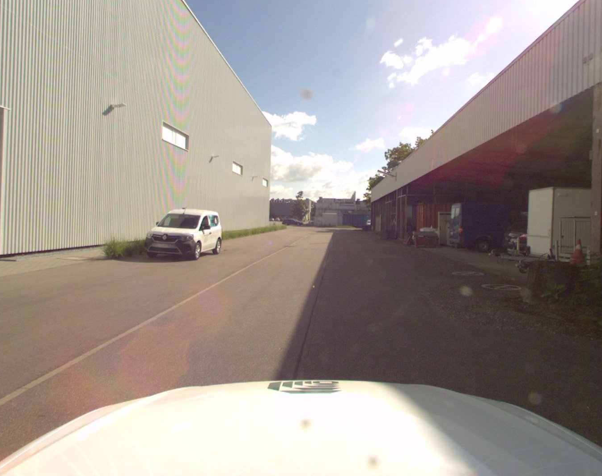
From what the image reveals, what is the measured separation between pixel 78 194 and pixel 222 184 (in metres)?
20.2

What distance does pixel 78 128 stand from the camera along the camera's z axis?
1597 centimetres

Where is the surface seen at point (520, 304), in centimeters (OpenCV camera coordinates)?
(372, 111, 749)

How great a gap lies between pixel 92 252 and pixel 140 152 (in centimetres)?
687

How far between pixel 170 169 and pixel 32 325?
19738 millimetres

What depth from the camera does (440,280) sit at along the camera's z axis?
1100cm

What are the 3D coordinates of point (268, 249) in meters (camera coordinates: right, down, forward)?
(-1.74, 0.55, 22.63)

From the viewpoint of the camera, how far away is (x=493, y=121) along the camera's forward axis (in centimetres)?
1272

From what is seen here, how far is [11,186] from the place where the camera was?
42.1 feet

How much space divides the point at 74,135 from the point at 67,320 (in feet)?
38.0

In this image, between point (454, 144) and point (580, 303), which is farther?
point (454, 144)

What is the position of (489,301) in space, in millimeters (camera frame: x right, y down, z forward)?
(3397, 1125, 7923)

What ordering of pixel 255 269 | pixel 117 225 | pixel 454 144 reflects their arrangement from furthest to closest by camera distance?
pixel 117 225 > pixel 454 144 > pixel 255 269

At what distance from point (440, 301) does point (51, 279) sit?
27.9 feet

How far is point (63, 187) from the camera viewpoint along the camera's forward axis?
50.3 ft

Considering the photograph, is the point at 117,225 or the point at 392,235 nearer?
the point at 117,225

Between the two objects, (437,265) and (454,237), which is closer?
(437,265)

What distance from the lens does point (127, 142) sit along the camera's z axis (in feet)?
64.8

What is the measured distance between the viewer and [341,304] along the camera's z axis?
786 cm

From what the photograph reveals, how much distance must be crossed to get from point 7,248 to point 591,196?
48.8 feet

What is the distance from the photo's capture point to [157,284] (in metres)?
10.1

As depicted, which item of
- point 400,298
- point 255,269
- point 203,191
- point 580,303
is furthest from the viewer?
point 203,191

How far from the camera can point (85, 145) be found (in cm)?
1648
